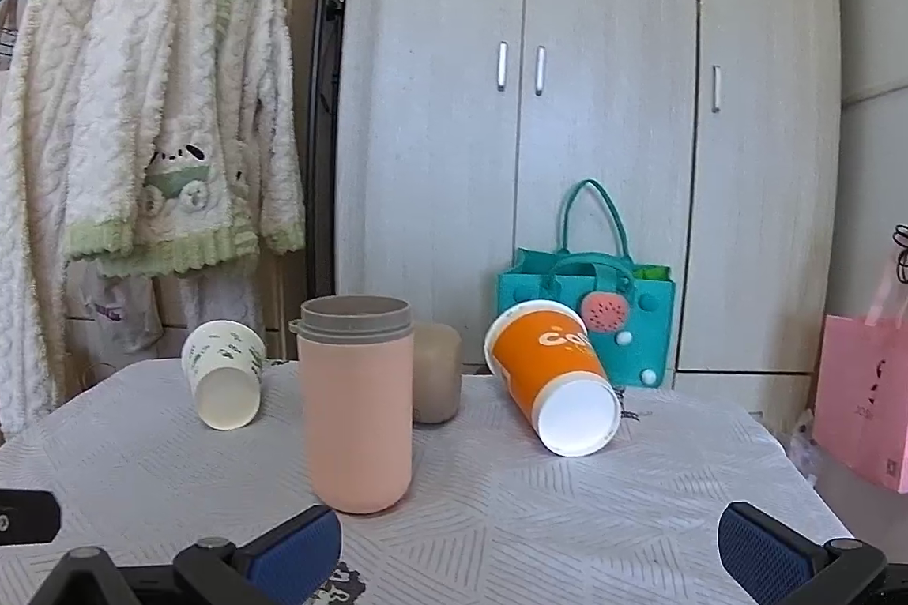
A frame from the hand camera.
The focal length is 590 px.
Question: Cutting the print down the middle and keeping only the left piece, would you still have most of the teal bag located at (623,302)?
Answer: No

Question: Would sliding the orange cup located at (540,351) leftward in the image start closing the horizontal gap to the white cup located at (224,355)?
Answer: Yes

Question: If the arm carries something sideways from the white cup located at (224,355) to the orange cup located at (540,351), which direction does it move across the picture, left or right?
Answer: Right

